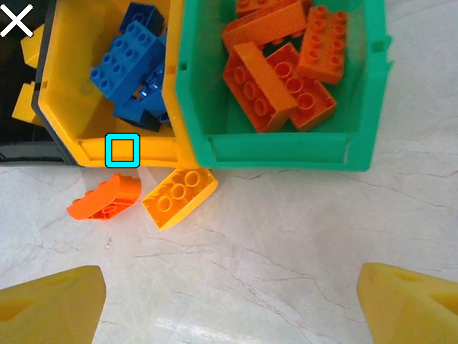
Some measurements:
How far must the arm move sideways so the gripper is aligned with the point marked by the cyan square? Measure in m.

left by 0.088 m

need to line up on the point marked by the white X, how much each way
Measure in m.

left by 0.233 m, up by 0.087 m

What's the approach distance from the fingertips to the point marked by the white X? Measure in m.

0.281 m

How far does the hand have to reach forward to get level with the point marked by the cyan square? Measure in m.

0.149 m

